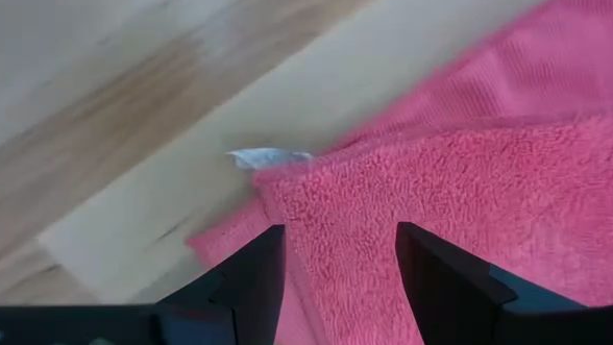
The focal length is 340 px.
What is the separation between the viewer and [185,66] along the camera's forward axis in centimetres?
13.2

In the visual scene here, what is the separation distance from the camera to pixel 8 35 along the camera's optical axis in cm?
11.9

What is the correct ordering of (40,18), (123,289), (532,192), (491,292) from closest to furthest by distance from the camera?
(491,292)
(40,18)
(123,289)
(532,192)

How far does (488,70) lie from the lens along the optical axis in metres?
0.15

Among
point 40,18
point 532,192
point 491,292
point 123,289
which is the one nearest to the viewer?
point 491,292

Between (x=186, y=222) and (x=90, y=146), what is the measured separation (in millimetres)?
47

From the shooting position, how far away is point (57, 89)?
0.12 metres

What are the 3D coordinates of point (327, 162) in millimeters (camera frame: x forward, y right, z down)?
(146, 9, -4)

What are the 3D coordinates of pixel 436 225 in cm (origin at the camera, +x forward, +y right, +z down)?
(15.4, 6.0, 2.4)

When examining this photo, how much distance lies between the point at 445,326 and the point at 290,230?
0.08 metres

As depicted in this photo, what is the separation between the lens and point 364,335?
6.03 inches

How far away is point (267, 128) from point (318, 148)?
0.078ft

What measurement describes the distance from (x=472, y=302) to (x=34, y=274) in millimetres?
160

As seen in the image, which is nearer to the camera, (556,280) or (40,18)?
(40,18)

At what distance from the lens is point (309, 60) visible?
14.0cm

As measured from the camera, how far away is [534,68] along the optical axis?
0.15 m

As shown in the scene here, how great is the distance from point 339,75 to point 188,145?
69 mm

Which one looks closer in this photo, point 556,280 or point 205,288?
point 205,288

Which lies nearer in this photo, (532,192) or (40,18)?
(40,18)

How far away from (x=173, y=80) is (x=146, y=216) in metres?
0.06

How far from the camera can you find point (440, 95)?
0.15m

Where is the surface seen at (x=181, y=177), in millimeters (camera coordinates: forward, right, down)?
(139, -51, 2)

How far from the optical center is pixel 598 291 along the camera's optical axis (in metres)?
0.19
